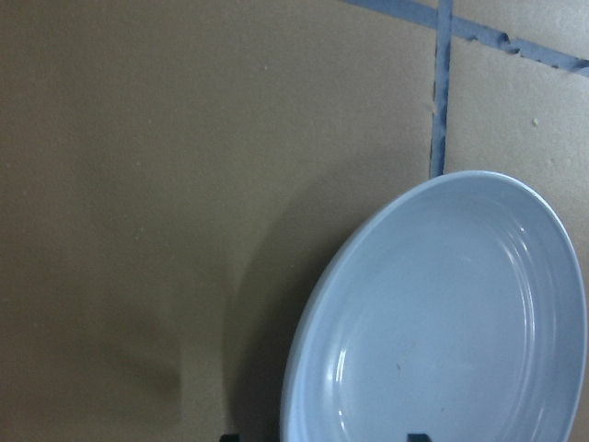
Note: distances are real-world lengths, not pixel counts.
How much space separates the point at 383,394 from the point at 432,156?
0.121 meters

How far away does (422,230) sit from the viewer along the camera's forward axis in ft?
0.689

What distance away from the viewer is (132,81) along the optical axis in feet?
0.488

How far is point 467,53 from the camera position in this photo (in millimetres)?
226

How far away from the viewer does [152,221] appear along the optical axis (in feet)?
0.509

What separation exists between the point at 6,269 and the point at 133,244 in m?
0.039

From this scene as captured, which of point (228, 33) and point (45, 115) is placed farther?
point (228, 33)

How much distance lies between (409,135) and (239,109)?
0.089 metres

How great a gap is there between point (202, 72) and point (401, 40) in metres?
0.101

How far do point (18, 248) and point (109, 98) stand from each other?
2.24 inches

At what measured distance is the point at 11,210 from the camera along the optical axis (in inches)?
5.28

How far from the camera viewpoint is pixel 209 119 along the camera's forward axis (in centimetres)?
16.3

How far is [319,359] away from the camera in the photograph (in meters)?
0.182

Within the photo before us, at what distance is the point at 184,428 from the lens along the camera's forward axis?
166 millimetres

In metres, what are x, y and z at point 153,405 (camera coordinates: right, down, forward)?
(-0.053, 0.068, 0.159)

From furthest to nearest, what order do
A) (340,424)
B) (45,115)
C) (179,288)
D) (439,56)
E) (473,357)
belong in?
1. (473,357)
2. (439,56)
3. (340,424)
4. (179,288)
5. (45,115)

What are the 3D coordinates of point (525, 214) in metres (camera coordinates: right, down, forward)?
(0.122, -0.005, 0.226)

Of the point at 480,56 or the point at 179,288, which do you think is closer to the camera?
the point at 179,288

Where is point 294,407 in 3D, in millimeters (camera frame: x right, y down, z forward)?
(0, 70, 163)

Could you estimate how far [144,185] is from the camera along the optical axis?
0.501ft

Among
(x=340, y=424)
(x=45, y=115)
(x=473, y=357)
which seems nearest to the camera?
(x=45, y=115)

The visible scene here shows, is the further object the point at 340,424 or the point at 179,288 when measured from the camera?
the point at 340,424

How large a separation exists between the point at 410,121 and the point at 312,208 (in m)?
0.070
